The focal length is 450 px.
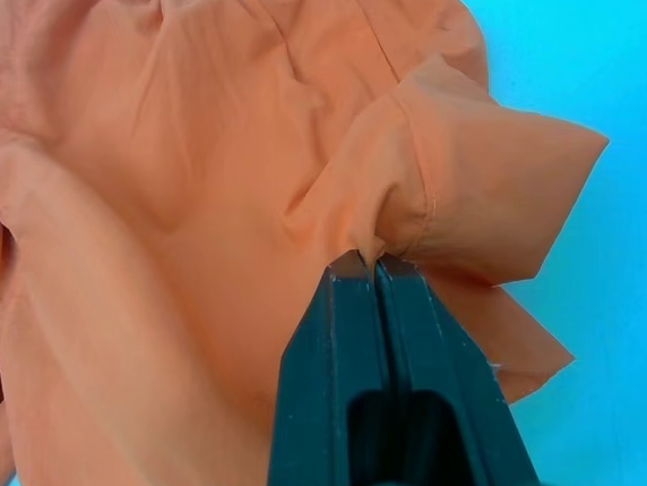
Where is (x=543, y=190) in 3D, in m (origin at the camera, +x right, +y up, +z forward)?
(0.049, 0.012, 0.099)

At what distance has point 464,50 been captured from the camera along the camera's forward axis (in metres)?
0.175

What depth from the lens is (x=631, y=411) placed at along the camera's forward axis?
6.43 inches

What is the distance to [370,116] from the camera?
113 millimetres

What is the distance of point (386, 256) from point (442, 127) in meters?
0.031

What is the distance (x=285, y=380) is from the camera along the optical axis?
0.063 metres

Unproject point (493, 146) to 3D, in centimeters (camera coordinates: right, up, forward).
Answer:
(3.6, 2.1, 9.6)

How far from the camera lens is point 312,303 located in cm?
7.5

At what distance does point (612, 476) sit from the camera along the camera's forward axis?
0.159 meters

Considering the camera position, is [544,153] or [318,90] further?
[318,90]

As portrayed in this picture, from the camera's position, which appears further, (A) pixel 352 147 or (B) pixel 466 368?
(A) pixel 352 147

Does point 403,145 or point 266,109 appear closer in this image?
point 403,145

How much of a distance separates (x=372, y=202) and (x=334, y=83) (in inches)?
3.98

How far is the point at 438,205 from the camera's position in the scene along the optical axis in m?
0.092

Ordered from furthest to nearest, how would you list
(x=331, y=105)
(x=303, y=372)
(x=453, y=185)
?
1. (x=331, y=105)
2. (x=453, y=185)
3. (x=303, y=372)

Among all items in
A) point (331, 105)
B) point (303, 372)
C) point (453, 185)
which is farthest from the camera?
point (331, 105)

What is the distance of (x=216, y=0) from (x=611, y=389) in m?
0.218

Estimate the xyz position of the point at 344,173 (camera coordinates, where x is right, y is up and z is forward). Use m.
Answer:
(0.005, 0.017, 0.110)

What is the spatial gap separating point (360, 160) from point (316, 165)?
0.045 meters

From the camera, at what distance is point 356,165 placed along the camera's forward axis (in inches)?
4.15

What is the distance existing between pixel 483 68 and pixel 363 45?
5.5 cm

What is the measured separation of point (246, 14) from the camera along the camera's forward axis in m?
0.184
